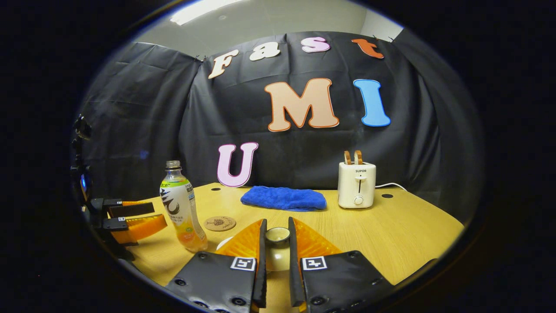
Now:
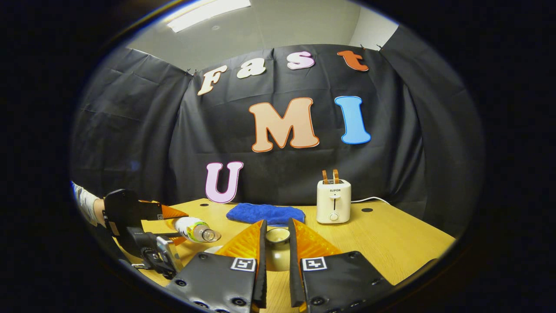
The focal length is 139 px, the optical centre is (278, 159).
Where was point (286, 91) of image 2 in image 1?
[302, 72]
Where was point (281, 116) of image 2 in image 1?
[299, 95]
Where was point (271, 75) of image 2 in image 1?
[286, 57]
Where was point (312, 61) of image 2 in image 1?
[327, 45]
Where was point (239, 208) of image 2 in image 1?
[255, 192]
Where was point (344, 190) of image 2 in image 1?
[370, 171]
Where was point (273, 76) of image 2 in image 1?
[288, 58]
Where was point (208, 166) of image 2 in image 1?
[220, 148]
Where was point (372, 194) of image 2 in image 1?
[391, 179]
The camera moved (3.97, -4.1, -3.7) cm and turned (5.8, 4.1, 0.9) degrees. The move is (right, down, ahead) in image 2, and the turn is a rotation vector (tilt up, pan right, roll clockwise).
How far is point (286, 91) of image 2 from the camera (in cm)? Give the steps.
In image 1: (302, 72)
Lens distortion: too large to triangulate
Depth ~ 75.6 cm
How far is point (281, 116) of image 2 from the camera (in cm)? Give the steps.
In image 1: (299, 95)
Lens distortion: too large to triangulate
Depth ~ 74.0 cm
